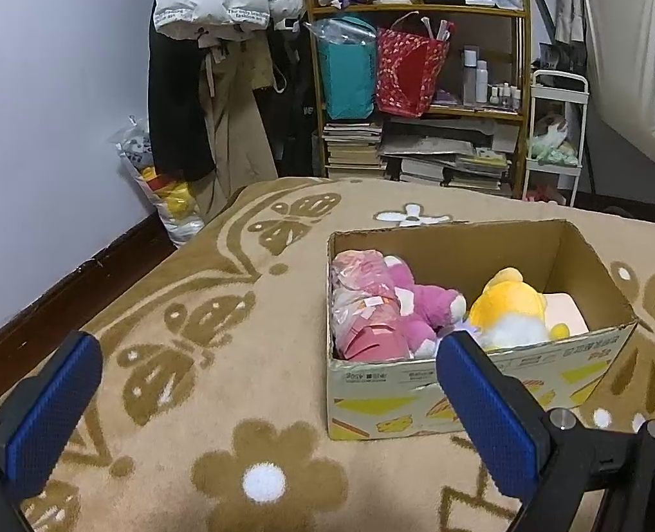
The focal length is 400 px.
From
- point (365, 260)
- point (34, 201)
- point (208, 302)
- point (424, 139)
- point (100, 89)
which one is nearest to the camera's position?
point (365, 260)

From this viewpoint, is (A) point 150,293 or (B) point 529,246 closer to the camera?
(B) point 529,246

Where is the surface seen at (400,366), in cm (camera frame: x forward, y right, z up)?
(23.7, 4.6, -6.2)

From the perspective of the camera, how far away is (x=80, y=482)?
0.840 feet

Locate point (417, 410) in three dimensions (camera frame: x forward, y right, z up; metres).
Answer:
(0.273, 0.068, -0.106)

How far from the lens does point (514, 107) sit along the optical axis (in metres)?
1.098

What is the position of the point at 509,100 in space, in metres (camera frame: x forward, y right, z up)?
(1.111, 0.610, 0.507)

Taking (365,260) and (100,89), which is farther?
(100,89)

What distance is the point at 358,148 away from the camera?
49.38 inches

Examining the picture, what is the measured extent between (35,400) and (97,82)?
127.9 cm

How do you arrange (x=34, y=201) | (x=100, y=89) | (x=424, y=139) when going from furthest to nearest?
(x=424, y=139)
(x=100, y=89)
(x=34, y=201)

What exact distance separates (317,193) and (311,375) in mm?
405

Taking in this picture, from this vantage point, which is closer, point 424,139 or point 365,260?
point 365,260

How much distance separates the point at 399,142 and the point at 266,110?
17.87 inches

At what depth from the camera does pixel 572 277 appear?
1.107ft

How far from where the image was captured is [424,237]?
350 mm

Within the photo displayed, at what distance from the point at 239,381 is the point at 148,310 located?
0.167 m

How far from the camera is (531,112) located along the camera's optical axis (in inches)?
40.91

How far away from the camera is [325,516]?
0.816ft

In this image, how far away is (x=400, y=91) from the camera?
1.071 meters

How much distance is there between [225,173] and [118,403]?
1.036 m

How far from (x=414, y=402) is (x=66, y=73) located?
1.220 metres

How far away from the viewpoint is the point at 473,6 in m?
0.924
